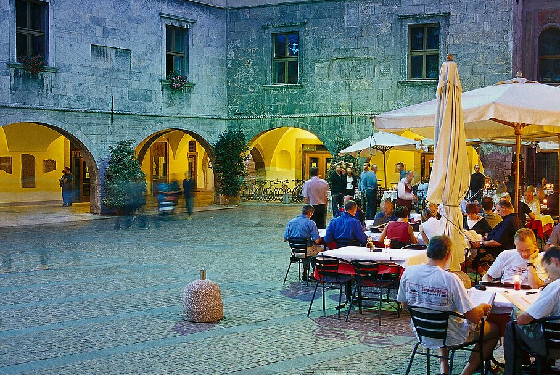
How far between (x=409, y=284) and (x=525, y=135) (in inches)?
286

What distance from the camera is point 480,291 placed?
5738mm

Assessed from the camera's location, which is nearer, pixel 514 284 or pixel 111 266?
pixel 514 284

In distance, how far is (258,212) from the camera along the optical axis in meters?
23.2

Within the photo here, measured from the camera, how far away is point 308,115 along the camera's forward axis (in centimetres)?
2434

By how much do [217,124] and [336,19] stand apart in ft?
20.0

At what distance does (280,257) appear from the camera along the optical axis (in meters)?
12.8

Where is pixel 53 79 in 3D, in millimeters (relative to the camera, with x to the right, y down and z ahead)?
(-7064, -3373, 20635)

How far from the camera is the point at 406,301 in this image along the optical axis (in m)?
5.42

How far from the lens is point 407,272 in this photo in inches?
214

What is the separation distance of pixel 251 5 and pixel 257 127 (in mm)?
4639

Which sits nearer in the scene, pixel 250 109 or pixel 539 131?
pixel 539 131

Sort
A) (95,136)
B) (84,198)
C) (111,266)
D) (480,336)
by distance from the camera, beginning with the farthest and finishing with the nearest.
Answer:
(84,198) → (95,136) → (111,266) → (480,336)

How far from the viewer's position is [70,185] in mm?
25436

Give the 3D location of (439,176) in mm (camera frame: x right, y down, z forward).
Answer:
(1779, -121, 7274)

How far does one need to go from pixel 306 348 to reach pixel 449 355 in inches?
56.4

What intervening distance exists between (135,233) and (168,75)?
8730 mm

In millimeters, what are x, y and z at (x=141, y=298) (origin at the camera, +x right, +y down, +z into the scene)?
(-1904, 1523, 9029)

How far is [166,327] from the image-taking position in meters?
7.44

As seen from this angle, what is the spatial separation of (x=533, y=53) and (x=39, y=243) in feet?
62.1

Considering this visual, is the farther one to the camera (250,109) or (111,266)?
(250,109)

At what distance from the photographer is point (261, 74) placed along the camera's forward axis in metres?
25.0

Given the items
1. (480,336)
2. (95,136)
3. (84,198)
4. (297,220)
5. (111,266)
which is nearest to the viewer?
(480,336)
